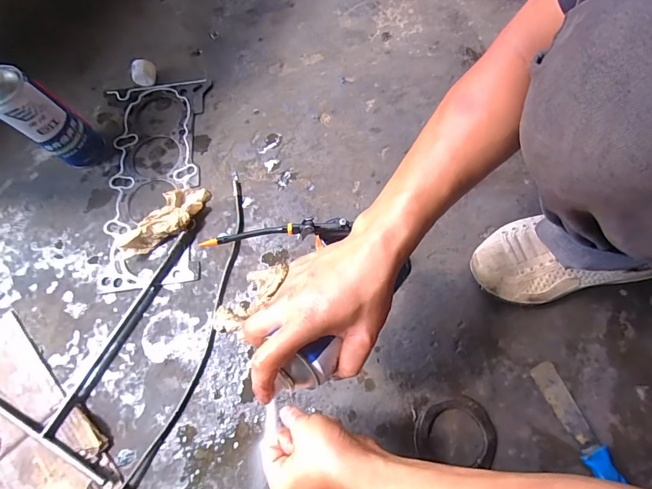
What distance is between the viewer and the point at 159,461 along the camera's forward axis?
1.696 feet

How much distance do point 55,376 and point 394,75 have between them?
0.664m

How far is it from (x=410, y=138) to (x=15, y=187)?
2.084ft

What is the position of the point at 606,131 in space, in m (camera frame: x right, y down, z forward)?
(0.112, -0.045, 0.140)

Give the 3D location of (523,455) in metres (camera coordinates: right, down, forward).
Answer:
(0.241, 0.254, 0.461)

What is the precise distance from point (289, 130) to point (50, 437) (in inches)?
20.20

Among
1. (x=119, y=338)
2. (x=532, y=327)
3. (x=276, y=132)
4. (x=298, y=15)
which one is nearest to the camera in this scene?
(x=532, y=327)

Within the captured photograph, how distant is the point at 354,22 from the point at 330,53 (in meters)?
0.088

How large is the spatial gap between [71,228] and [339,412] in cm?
48.3

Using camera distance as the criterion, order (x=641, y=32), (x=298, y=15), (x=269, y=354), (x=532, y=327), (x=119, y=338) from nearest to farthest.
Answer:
(x=641, y=32)
(x=269, y=354)
(x=532, y=327)
(x=119, y=338)
(x=298, y=15)

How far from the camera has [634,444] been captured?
0.450m

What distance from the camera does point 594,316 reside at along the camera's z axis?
494mm

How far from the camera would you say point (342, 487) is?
337 mm

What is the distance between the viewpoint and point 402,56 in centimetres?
66.0

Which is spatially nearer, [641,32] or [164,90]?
[641,32]

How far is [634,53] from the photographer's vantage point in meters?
0.127

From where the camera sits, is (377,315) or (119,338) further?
(119,338)

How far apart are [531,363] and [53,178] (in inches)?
30.07

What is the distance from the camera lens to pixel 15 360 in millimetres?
575

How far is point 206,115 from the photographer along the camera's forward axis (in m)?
0.668

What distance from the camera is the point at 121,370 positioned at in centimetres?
55.6

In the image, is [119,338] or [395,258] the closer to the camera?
[395,258]

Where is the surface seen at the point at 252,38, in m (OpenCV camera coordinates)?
(-0.131, -0.382, 0.713)
